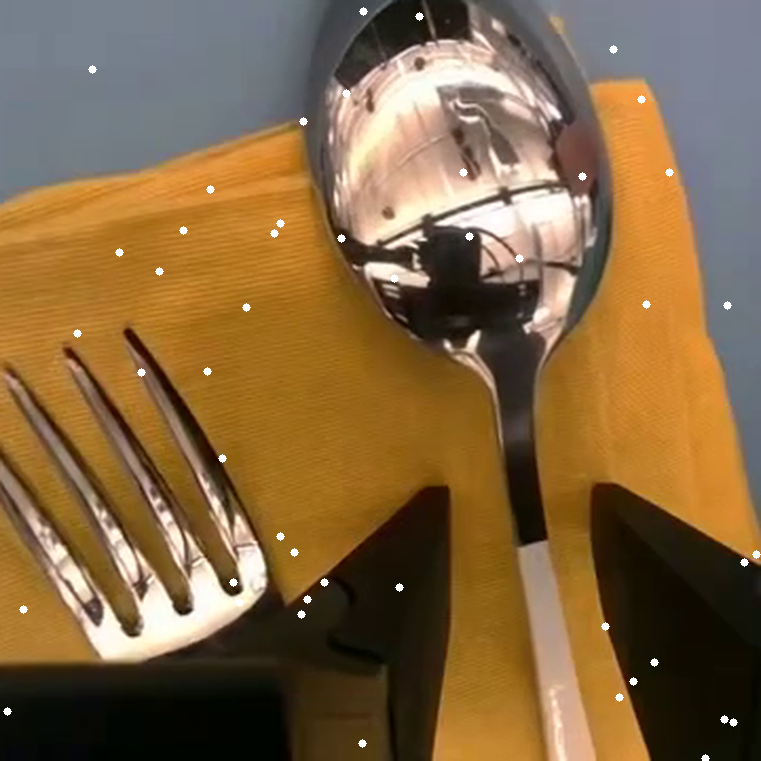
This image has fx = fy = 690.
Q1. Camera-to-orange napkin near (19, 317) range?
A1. The camera is 87 mm from the orange napkin near (19, 317).

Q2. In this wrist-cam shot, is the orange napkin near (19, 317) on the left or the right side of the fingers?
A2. Left, that's it.

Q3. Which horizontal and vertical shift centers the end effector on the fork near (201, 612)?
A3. You'd go 45 mm to the left and 7 mm down.

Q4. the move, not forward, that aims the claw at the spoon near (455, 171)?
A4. Slide 9 mm to the left and 51 mm up.

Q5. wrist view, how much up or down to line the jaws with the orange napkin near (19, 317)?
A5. 34 mm up relative to the gripper axis.

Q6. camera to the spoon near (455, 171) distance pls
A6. Looks like 87 mm.

